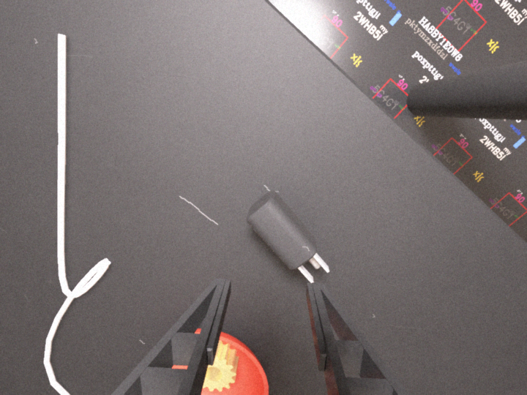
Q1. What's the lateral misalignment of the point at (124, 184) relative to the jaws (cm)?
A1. left: 10

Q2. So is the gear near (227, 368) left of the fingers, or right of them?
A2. left

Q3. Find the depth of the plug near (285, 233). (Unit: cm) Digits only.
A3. 18

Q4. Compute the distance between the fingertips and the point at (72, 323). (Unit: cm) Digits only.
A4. 23

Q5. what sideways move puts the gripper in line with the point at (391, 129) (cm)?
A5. right: 7

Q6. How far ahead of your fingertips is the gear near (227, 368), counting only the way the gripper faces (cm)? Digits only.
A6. 9

